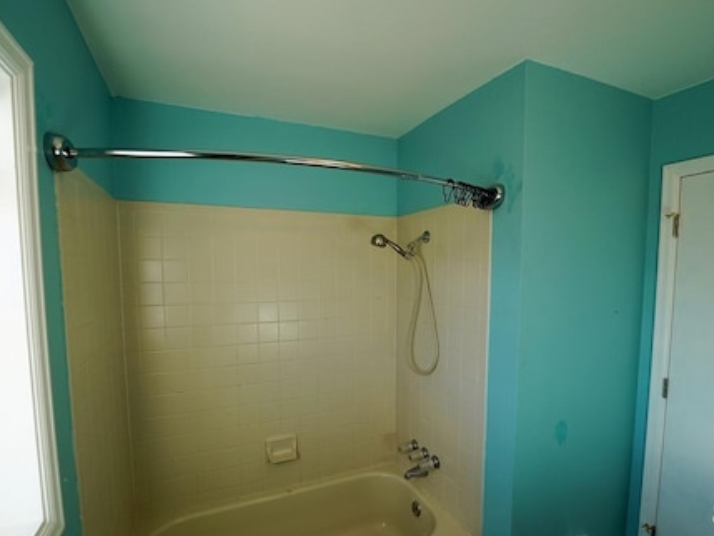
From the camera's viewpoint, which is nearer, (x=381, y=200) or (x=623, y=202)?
(x=623, y=202)

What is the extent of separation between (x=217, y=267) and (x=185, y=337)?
396mm

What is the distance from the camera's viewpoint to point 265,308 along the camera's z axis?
1.92m

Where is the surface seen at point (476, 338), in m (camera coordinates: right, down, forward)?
(0.56, 0.34, 1.59)

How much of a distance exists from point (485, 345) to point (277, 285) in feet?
3.71

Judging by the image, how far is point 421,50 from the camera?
1.40 m

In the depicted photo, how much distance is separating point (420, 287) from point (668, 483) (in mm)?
1489

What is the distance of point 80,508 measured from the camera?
97 cm

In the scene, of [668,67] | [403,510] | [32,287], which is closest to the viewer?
[32,287]

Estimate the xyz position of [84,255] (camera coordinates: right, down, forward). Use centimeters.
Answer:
(-92, -3, 119)

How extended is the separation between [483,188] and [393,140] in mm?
952

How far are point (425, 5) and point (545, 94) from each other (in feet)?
2.04

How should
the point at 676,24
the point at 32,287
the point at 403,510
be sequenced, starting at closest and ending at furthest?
the point at 32,287, the point at 676,24, the point at 403,510

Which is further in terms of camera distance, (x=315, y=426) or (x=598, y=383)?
(x=315, y=426)

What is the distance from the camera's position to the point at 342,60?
1.46 meters

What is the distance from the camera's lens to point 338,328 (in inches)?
81.9

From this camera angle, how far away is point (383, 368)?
2.18 metres

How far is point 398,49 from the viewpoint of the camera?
1.39 m

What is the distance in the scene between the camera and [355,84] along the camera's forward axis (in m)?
1.63

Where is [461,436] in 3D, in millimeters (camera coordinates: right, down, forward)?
(520, 848, 1640)

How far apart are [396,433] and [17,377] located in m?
1.96

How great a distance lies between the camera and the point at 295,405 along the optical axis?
1966mm
